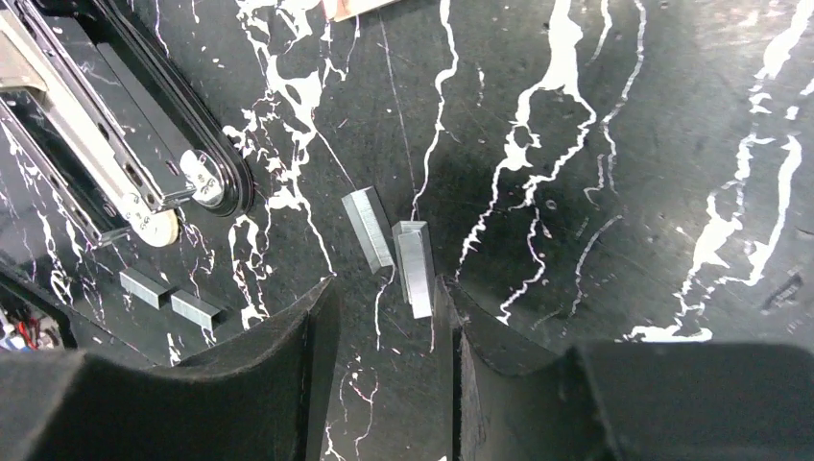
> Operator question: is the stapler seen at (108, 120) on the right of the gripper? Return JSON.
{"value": false}
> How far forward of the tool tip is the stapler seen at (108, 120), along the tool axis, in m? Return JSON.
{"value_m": 0.072}
